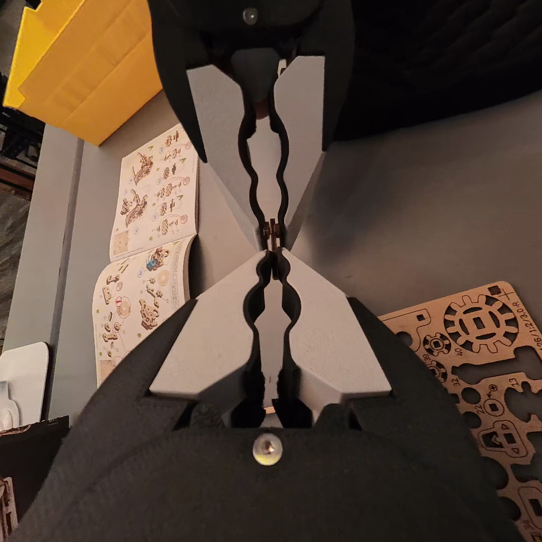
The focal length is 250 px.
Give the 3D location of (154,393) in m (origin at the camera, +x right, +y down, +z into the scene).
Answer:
(-0.030, 0.032, 0.065)

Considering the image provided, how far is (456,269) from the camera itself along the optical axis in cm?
14.1

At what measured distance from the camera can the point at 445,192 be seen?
0.502 feet

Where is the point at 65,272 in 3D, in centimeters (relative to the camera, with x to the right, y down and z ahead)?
(-29.6, 0.3, 37.2)

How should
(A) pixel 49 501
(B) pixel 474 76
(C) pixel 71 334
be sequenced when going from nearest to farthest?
(A) pixel 49 501 → (B) pixel 474 76 → (C) pixel 71 334

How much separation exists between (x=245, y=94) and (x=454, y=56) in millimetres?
131

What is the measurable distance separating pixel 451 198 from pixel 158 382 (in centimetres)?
17.8

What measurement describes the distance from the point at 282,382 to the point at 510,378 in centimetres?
12.4

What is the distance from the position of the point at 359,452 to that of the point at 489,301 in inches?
5.02

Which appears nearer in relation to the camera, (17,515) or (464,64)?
(464,64)

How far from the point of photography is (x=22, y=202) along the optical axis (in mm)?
2710

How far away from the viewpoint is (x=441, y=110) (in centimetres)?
15.8

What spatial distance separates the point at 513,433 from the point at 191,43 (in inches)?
9.19

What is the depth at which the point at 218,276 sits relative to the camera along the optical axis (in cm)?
22.7

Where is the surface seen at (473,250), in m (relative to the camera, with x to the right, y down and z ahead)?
(0.115, -0.011, 0.139)

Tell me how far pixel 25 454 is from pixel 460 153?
1.447 ft

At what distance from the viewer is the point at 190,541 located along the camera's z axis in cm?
3.9

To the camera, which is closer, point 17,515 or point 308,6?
point 308,6

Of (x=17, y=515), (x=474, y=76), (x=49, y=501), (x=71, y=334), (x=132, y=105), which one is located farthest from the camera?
(x=132, y=105)

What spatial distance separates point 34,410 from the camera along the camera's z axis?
1.054 ft

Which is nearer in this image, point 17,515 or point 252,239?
point 252,239

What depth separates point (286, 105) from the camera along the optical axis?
126mm

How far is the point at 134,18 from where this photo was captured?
0.890ft
